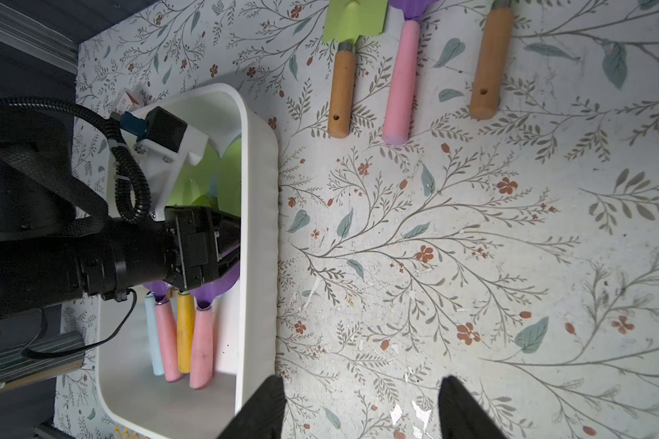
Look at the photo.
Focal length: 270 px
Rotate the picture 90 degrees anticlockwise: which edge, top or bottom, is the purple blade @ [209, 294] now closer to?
bottom
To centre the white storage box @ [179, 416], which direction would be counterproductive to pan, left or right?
right
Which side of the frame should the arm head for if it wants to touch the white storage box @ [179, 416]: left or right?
left
